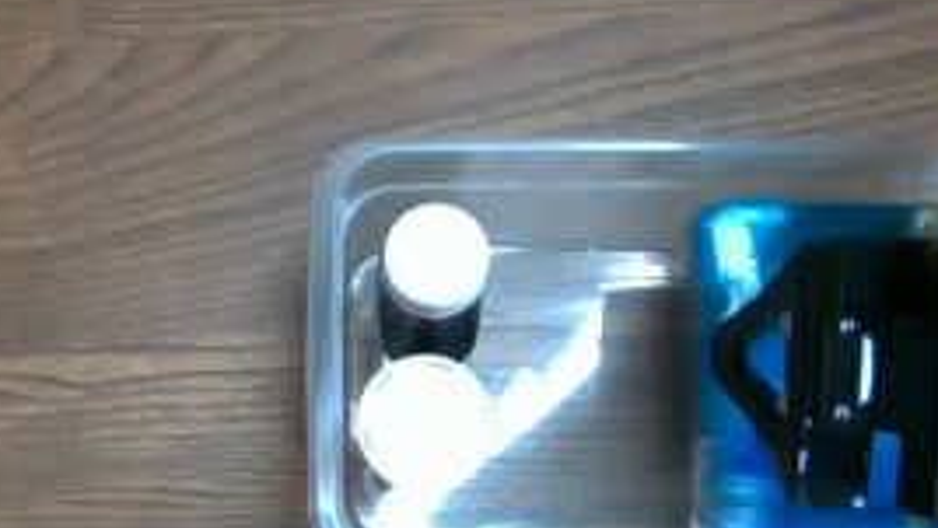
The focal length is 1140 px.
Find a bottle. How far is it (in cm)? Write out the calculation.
Position in the image: (439, 243)
Endpoints: (379, 277), (480, 287)
Size in the image = √((480 - 379)² + (287 - 277)²) = 101 px
Real size ≈ 2.8 cm
Depth = focal length · real size / size in the image = 1140 · 2.8 / 101 = 31.6 cm
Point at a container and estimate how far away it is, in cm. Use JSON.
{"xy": [561, 515], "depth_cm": 42.2}
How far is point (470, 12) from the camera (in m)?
0.45
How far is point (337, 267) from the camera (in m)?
0.33
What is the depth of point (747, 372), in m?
0.33
